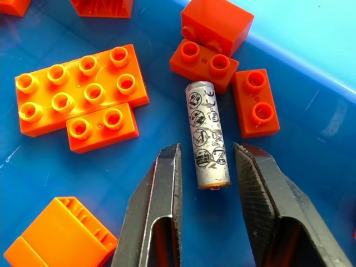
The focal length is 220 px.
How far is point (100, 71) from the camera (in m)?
0.113
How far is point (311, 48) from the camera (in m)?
0.125
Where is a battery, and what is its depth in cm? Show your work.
Position in the image: (206, 134)
Edge pixels: (200, 81), (215, 187)
Size in the image = sqrt((215 - 200)^2 + (187 - 81)^2) = 107 px
Physical size: about 5.0 cm
Depth = focal length * physical size / size in the image = 220 * 5.0 / 107 = 10.3 cm
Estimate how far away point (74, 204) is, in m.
0.095
